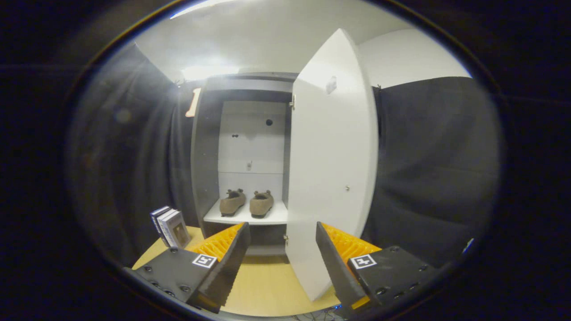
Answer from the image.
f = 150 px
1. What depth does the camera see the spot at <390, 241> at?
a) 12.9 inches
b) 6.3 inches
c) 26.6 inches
c) 26.6 inches
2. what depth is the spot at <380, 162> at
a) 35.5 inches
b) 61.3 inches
a) 35.5 inches
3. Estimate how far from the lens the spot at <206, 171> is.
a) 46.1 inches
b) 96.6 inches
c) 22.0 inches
c) 22.0 inches
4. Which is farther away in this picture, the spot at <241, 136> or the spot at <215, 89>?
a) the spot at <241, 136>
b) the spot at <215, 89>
a) the spot at <241, 136>
